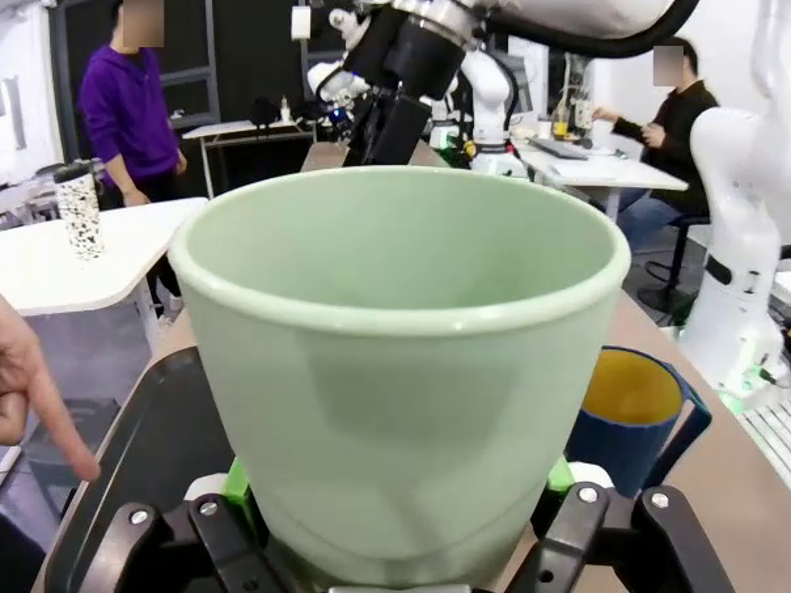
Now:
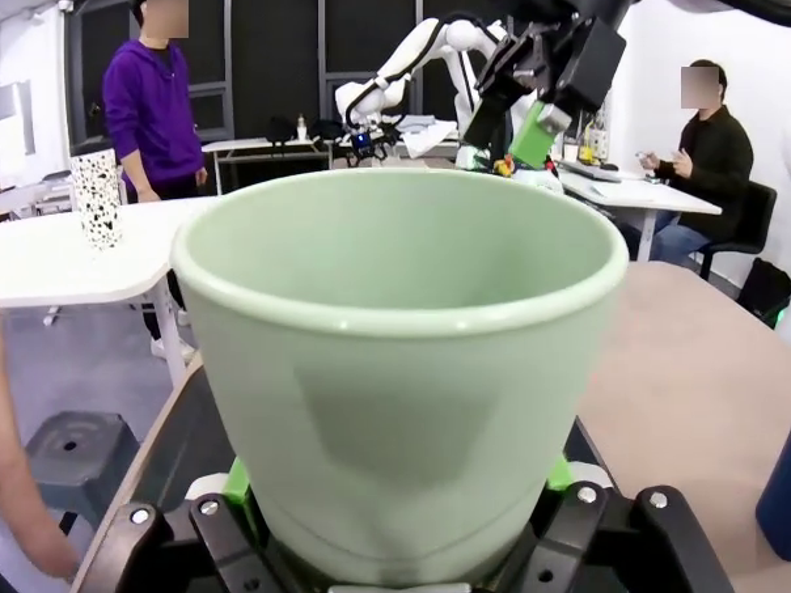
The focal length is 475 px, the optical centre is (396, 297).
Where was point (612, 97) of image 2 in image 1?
[594, 68]
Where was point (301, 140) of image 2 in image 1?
[285, 122]
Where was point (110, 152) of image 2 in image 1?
[89, 172]
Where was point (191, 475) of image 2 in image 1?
[143, 445]
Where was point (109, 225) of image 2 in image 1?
[92, 239]
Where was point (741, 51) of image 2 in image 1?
[719, 23]
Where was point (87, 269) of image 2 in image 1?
[75, 280]
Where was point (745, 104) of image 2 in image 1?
[723, 75]
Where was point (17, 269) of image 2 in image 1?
[16, 281]
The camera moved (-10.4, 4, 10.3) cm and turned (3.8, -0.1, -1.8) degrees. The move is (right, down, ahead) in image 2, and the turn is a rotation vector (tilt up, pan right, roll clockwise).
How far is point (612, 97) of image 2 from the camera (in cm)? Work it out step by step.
Same point in image 1: (594, 68)
Lens distortion: too large to triangulate
Depth ≈ 402.8 cm
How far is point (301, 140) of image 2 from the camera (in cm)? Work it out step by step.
Same point in image 1: (285, 122)
Lens distortion: too large to triangulate
Depth ≈ 371.5 cm
